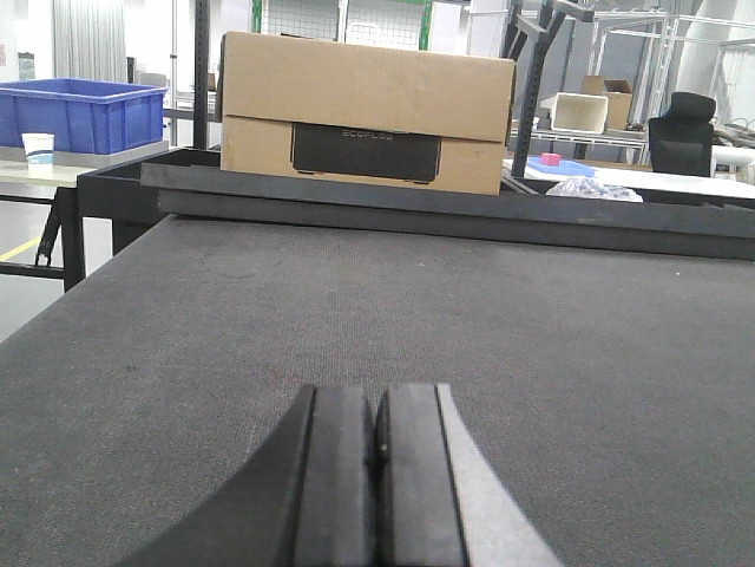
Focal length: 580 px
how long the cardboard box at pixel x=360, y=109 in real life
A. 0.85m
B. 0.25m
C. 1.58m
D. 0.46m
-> D
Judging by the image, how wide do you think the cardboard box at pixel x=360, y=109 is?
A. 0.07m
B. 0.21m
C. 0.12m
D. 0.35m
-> B
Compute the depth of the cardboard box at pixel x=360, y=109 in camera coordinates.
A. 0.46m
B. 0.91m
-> B
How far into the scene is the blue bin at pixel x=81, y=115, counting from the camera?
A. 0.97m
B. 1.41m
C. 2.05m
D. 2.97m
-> B
